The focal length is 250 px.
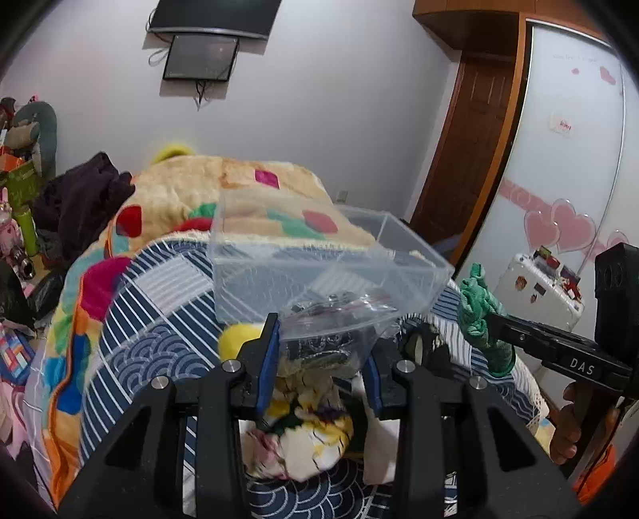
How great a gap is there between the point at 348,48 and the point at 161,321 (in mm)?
1849

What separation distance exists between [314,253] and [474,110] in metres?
2.202

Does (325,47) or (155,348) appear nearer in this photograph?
(155,348)

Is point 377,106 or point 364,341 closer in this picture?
point 364,341

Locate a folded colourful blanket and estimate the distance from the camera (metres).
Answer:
[239,183], 0.671 metres

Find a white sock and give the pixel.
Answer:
(380, 447)

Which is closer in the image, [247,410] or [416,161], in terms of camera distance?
[247,410]

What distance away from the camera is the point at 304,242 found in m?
0.386

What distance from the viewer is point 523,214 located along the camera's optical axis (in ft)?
3.037

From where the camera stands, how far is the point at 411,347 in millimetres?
154

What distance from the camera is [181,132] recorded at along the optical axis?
3.723 feet

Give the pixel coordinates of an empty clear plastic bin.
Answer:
[320,256]

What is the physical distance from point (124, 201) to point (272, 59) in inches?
48.58

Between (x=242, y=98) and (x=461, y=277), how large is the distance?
1695mm

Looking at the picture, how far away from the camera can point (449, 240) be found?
170.6cm

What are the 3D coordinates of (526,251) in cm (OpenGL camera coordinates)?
(104.6, 3.6, -92.2)

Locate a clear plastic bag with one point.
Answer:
(336, 327)

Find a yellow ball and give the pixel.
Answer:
(236, 339)

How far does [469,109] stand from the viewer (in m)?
1.571

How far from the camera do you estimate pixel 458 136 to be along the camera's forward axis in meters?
1.739

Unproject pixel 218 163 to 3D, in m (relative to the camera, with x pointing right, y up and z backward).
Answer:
(-0.331, 0.308, -0.710)

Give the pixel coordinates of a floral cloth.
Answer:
(304, 431)

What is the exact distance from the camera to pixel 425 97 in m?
1.695
